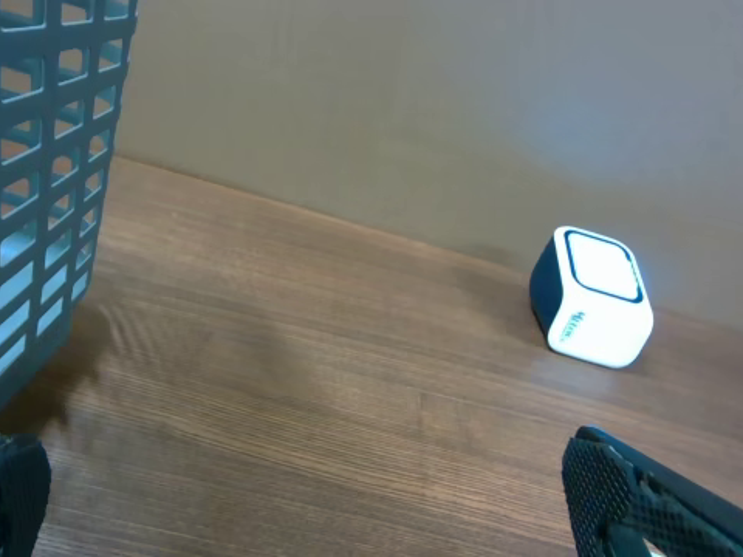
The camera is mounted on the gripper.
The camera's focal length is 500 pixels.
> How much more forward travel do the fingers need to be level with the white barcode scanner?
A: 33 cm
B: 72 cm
A
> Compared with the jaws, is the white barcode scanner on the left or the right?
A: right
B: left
A
